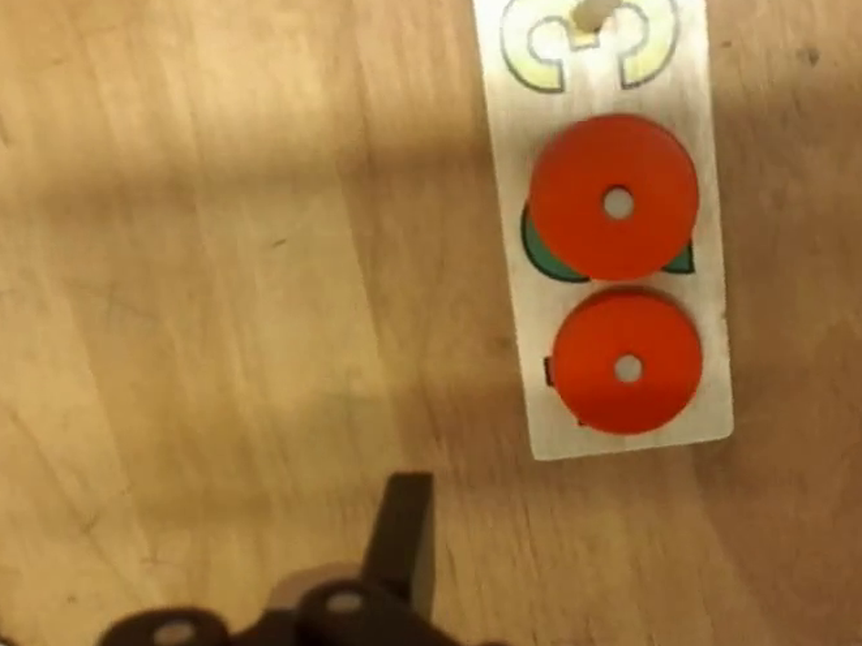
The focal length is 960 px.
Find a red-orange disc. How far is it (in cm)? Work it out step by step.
Location: (616, 238)
Edge pixels: (528, 197), (698, 197)
Apparent size = 698 − 528 = 170 px
Real size ≈ 3.7 cm
Depth = focal length × real size ÷ apparent size = 960 × 3.7 ÷ 170 = 20.9 cm
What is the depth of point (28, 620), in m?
0.27
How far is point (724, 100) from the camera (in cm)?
23.7
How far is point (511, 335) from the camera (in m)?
0.25
